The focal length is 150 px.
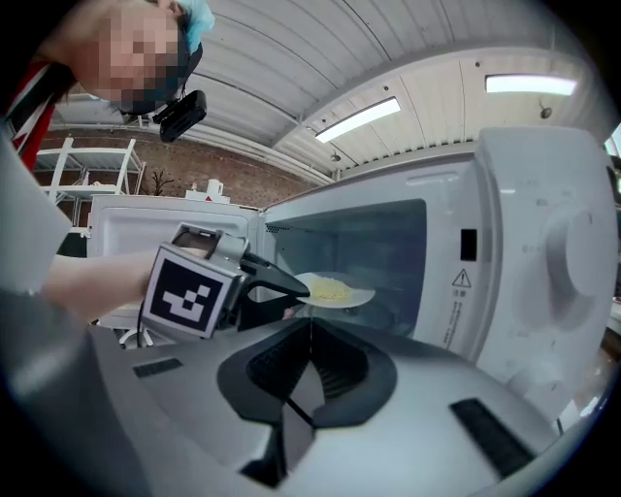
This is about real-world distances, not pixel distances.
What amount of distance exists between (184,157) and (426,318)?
2.77 meters

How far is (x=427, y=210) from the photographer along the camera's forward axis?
8.5 centimetres

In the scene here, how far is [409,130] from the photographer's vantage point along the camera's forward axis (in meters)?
1.64

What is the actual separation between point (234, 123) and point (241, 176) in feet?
2.89

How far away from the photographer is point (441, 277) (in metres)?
0.08

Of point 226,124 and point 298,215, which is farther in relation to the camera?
point 226,124

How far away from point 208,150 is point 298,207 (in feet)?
8.70

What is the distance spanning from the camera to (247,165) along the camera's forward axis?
225.1cm

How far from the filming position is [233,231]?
25.5 centimetres

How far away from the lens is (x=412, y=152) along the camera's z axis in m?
2.11

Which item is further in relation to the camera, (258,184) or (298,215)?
(258,184)

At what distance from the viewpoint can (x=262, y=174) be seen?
2.45 meters

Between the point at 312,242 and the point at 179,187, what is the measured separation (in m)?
2.34

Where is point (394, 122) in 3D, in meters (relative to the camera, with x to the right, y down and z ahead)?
(1.227, -1.789, 1.576)

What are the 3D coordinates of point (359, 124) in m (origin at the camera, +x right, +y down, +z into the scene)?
(0.588, -1.442, 1.402)

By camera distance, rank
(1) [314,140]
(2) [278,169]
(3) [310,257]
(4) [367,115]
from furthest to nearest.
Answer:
(2) [278,169] > (1) [314,140] > (4) [367,115] > (3) [310,257]

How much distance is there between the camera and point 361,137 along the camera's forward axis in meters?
2.04

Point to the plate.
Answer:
(357, 295)

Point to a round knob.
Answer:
[573, 262]
